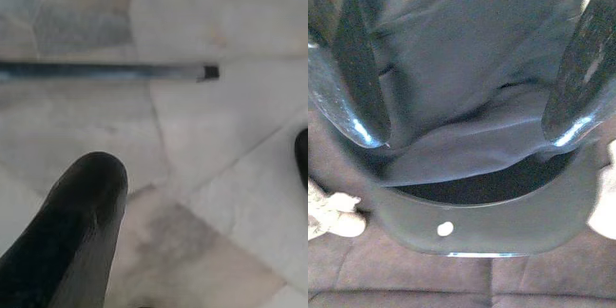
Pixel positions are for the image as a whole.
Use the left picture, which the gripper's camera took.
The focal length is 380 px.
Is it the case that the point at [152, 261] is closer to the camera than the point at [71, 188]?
no
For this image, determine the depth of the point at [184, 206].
about 557 mm
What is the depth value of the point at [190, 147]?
about 556 mm
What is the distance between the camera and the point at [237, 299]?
about 537 mm
